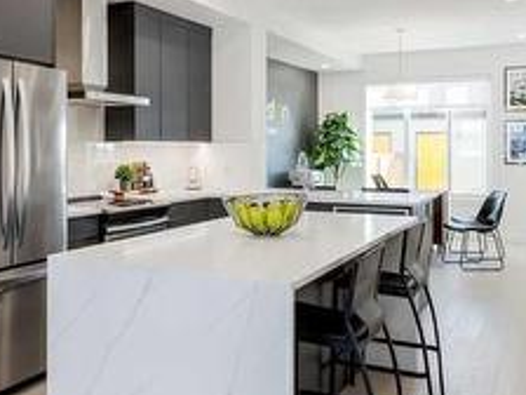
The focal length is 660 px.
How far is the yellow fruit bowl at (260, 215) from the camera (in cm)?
280.7
